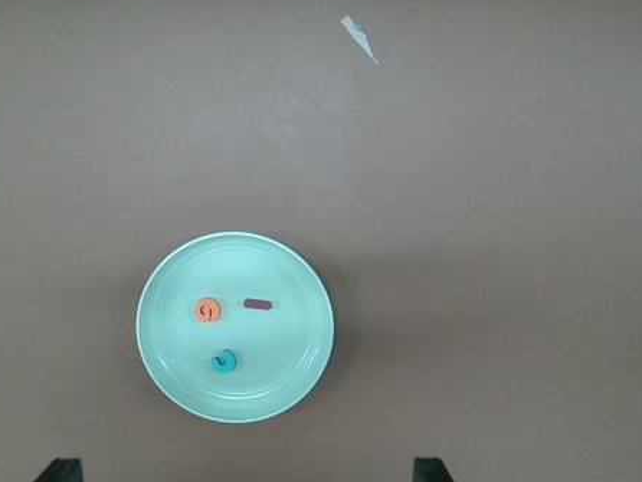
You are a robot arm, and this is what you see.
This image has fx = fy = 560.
1. How far back from the lens is the green plate @ (295, 356) (meters)? Number only.
0.577
2. Report the depth value at the spot at pixel (611, 390). Answer in meters. Number only.
0.612
3. Distance of the spot at pixel (472, 197) from the lens (meters)? Number only.
0.580
4. Find the distance between the spot at pixel (635, 291) and the green plate @ (295, 356). Answer in meters. Number only.
0.362
5. I want to know how far the spot at pixel (174, 217) is from the camera. Answer in meters. Number only.
0.562
6. Find the depth of the spot at pixel (241, 206). Answer in meters. Number only.
0.565
7. How far is the spot at pixel (241, 206) from the spot at pixel (611, 390) (meters)? Number only.
0.442
8. Estimate the camera's range to the spot at pixel (85, 16). Answer in meters. Number only.
0.534
